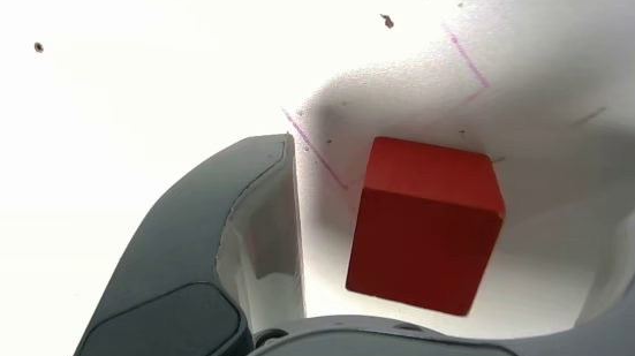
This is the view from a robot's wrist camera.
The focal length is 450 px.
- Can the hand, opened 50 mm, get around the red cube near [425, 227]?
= Yes.
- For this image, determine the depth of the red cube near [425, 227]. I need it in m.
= 0.131
